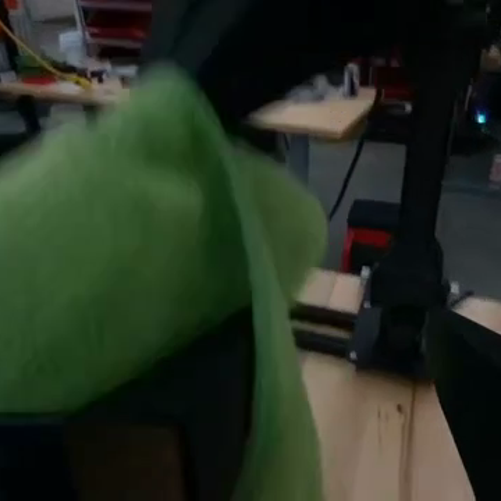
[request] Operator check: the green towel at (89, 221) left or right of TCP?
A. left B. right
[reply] A. left
